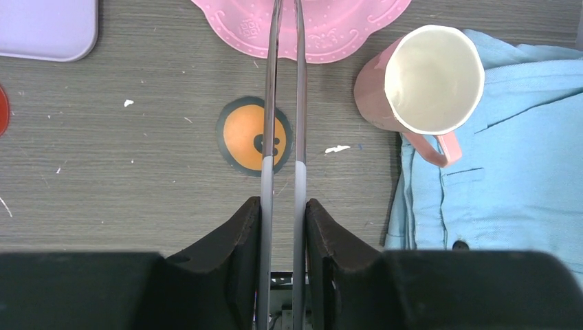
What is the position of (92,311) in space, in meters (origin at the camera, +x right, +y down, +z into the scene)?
(-0.020, 0.014, 0.030)

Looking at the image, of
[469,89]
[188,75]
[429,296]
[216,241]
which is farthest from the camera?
[188,75]

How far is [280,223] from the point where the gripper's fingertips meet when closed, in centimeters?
20.6

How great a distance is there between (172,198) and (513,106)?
0.383 metres

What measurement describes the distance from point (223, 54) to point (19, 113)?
0.727ft

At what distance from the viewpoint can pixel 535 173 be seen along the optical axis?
33.4 cm

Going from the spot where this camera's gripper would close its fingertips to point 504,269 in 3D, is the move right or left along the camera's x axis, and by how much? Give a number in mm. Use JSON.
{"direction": "right", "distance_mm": 27}

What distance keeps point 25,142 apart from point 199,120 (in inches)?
7.24

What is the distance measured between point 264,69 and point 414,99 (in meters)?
0.163

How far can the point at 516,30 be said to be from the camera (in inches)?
13.46

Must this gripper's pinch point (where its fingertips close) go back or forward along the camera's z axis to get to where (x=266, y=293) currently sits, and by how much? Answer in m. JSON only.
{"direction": "back", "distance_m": 0.027}

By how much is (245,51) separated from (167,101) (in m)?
0.102

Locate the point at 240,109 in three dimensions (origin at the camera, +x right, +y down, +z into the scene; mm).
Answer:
(-52, -65, 326)

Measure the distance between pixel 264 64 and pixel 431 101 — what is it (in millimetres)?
175

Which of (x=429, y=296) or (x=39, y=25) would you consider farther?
(x=39, y=25)

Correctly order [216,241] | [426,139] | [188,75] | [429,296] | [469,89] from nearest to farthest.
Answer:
[429,296] → [216,241] → [469,89] → [426,139] → [188,75]

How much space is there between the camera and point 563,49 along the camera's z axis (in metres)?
0.342

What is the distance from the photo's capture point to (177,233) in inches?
13.41

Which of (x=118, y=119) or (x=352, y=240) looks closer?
(x=352, y=240)

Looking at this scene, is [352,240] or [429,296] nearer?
[429,296]

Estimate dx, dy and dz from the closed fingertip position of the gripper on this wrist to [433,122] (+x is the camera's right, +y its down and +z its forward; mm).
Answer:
(129, -58, 107)

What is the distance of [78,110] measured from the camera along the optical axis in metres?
0.312

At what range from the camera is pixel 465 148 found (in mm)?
321

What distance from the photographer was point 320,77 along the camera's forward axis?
330mm

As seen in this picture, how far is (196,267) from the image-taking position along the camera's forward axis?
0.219 ft

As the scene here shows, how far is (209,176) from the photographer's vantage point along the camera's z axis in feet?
1.099

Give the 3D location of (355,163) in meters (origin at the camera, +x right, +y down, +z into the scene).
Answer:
(0.078, -0.005, 0.348)
